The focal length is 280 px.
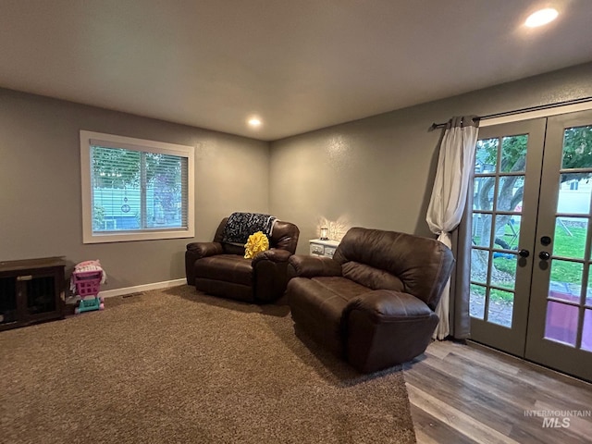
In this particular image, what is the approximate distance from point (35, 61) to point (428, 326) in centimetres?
372

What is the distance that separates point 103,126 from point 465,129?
4016 mm

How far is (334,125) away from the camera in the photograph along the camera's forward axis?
3.95m

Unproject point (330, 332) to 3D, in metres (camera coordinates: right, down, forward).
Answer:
(0.27, 0.84, 2.15)

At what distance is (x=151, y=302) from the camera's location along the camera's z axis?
3.42 metres

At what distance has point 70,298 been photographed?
330cm

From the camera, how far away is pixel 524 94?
7.74 feet

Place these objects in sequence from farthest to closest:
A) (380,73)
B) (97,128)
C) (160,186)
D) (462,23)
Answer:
1. (160,186)
2. (97,128)
3. (380,73)
4. (462,23)

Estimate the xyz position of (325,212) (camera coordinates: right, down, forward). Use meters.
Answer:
(0.43, -0.14, 4.17)

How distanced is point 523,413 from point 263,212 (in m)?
4.15

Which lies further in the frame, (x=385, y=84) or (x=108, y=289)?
(x=108, y=289)

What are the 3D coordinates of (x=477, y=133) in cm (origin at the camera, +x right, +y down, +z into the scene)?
(168, -81, 259)

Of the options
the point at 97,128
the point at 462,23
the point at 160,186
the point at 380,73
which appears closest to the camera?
the point at 462,23

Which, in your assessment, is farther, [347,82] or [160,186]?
[160,186]

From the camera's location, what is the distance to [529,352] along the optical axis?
2354 mm

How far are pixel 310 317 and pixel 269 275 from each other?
1.08 meters

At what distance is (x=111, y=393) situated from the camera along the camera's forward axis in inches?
72.2

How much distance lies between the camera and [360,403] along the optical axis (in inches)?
70.3

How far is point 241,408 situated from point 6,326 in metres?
2.62

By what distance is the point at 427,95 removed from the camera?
2789 mm

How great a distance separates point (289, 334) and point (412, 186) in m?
2.04

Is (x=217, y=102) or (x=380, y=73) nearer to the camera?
(x=380, y=73)

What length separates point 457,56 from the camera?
2.05 meters
